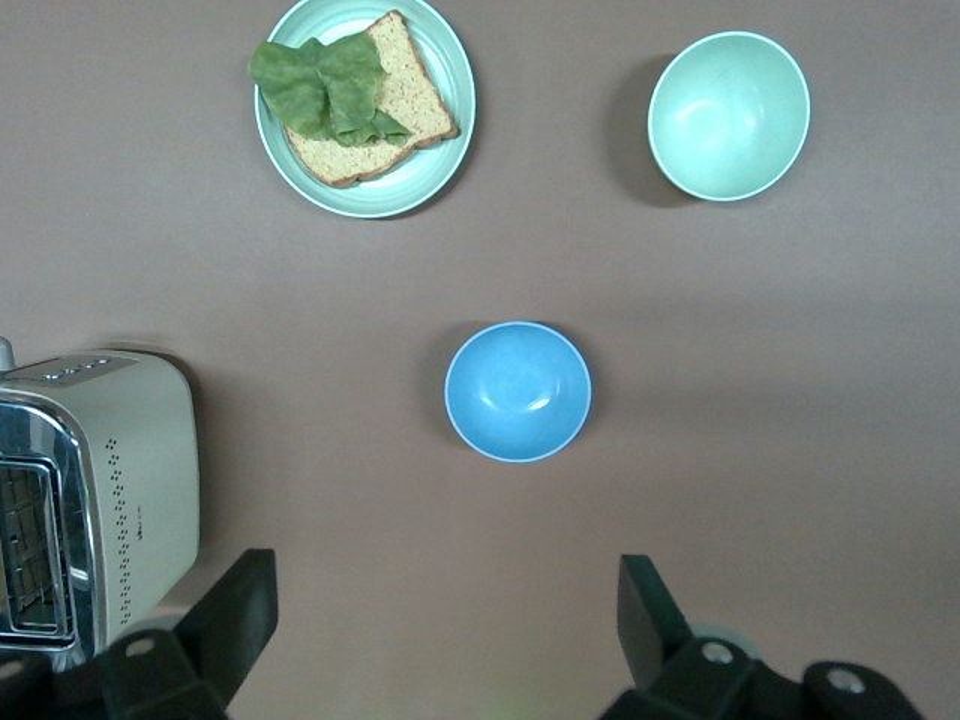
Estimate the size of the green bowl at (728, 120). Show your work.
Physical span: about 13.4 cm
Edge pixels: (729, 32), (729, 200)
Span in pixels = 200 - 32 = 168 px
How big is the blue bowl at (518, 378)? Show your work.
Physical span: about 13.5 cm
Edge pixels: (446, 391), (590, 391)
Span in pixels = 590 - 446 = 144 px
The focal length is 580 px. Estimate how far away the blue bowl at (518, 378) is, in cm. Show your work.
Depth = focal length * physical span / span in pixels = 580 * 13.5 / 144 = 54.4 cm
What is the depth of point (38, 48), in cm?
53.3
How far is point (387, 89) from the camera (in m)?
0.51
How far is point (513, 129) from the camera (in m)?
0.54
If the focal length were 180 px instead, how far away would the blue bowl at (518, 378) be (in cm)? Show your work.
Depth = focal length * physical span / span in pixels = 180 * 13.5 / 144 = 16.9 cm
